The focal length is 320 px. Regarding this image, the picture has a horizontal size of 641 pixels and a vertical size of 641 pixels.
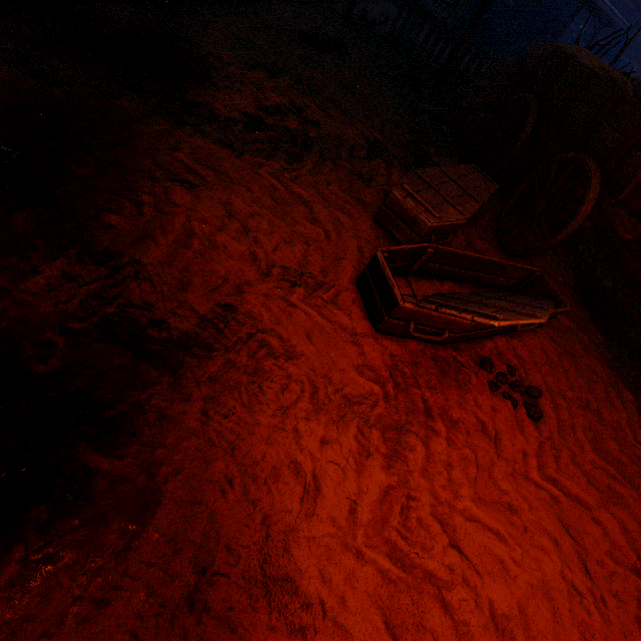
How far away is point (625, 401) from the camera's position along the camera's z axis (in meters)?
3.10

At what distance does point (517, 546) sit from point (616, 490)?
1254mm

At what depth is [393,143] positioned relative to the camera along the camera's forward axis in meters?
4.44

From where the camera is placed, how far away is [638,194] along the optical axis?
3141mm

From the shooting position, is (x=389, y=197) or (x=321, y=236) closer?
(x=321, y=236)

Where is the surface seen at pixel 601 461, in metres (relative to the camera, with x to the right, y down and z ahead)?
(2.15, 1.08, 2.45)

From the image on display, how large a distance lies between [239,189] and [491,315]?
205 cm

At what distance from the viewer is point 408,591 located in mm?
1473

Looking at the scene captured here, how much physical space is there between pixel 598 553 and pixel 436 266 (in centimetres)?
221

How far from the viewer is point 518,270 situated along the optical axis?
3080mm

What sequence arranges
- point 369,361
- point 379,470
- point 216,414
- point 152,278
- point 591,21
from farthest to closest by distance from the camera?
point 591,21
point 369,361
point 152,278
point 379,470
point 216,414

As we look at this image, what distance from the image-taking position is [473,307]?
6.62ft

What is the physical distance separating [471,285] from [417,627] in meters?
2.64

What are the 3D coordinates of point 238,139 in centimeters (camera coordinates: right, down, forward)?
(-76, -169, 300)

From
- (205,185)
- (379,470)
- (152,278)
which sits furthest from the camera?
(205,185)

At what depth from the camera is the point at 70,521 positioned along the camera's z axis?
117cm

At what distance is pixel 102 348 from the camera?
1.54 metres

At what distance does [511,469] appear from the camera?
6.84ft

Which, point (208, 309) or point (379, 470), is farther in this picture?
point (208, 309)

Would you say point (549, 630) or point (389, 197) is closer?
point (549, 630)

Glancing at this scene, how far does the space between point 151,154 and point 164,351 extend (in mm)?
1704

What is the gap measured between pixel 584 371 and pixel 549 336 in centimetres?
44

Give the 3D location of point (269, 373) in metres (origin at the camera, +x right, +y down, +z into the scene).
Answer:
(-0.28, 0.29, 1.80)
